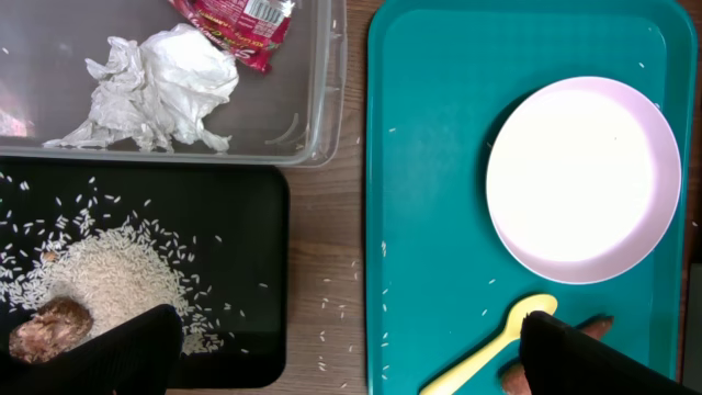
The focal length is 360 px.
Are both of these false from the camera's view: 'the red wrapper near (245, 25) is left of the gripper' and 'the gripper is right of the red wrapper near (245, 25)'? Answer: No
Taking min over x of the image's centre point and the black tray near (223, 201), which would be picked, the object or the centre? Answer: The object
